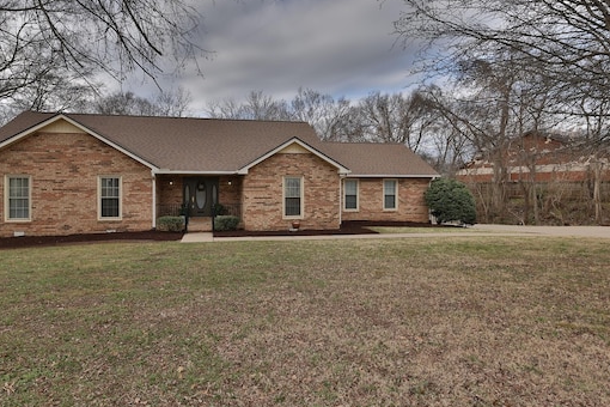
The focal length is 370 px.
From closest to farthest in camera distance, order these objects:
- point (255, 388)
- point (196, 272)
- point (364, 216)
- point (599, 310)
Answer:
point (255, 388) → point (599, 310) → point (196, 272) → point (364, 216)

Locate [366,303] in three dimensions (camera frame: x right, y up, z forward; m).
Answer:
(0.94, -1.54, 5.88)

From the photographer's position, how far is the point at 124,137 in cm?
1632

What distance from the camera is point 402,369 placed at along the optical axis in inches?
148

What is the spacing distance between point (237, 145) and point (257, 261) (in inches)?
376

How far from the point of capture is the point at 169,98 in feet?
109

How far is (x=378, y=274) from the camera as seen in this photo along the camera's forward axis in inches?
311

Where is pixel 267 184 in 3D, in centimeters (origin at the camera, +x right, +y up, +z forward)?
(-164, 81, 1544)

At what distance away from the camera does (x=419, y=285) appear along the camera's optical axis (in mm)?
7069

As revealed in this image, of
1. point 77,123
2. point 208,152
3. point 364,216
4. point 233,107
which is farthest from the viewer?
point 233,107

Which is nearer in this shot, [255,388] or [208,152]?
[255,388]

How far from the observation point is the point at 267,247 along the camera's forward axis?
1155 centimetres

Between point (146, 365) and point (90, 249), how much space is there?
872 centimetres

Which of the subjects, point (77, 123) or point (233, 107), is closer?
point (77, 123)

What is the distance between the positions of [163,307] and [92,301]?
1263 mm

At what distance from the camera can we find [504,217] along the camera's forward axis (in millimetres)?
25112

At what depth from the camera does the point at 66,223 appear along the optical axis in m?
13.4

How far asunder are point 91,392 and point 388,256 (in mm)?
8037

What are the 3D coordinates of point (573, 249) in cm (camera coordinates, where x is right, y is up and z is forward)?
(805, -136, 1188)

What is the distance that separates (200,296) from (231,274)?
1.61m

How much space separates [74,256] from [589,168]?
1041 inches

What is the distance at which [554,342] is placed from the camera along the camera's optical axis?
14.9 ft

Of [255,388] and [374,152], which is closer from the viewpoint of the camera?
[255,388]
